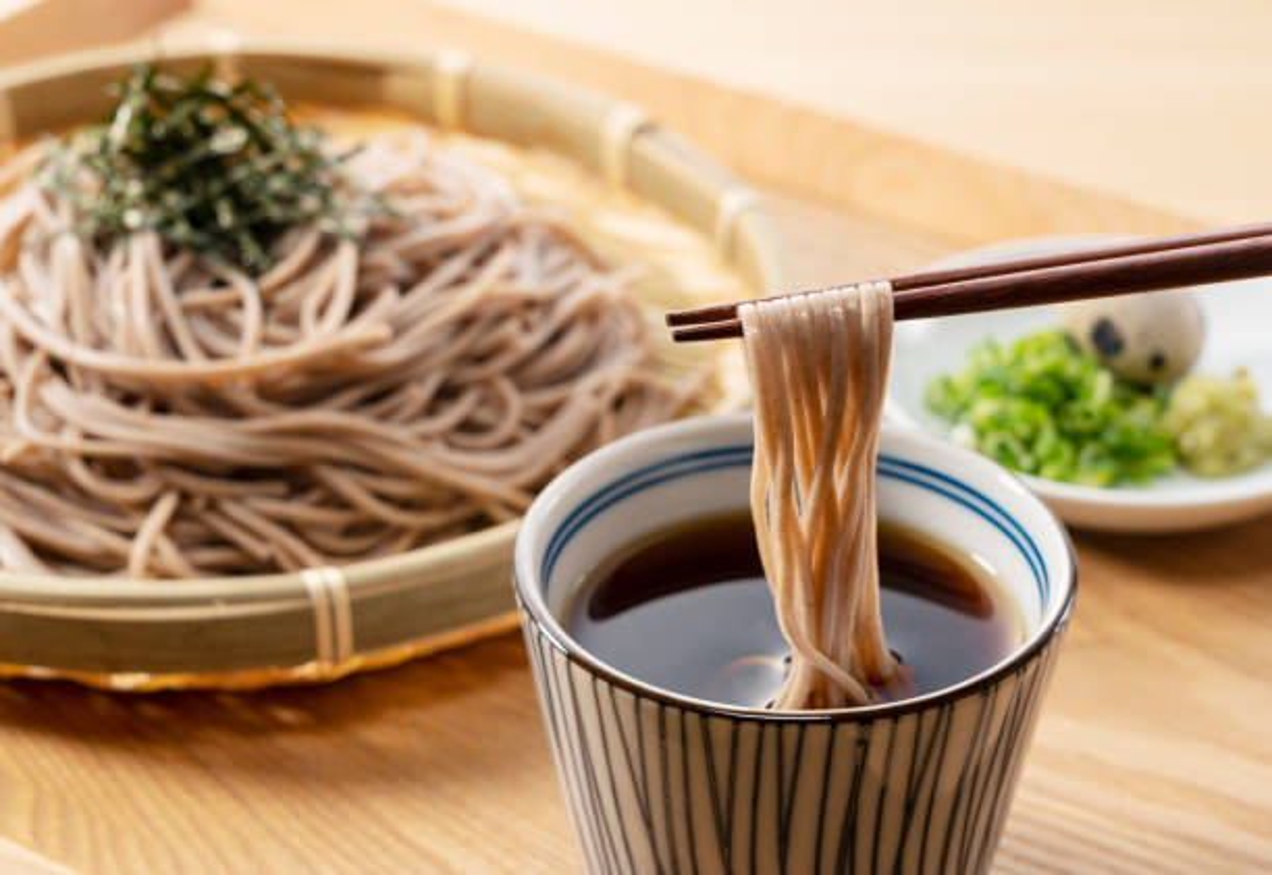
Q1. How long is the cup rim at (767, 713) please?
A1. Approximately 3.0 inches

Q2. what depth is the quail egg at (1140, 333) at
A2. Approximately 19.0 inches

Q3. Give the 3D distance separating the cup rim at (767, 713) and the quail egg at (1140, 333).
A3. Approximately 8.6 inches

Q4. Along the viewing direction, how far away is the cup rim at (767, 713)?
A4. Approximately 11.6 inches

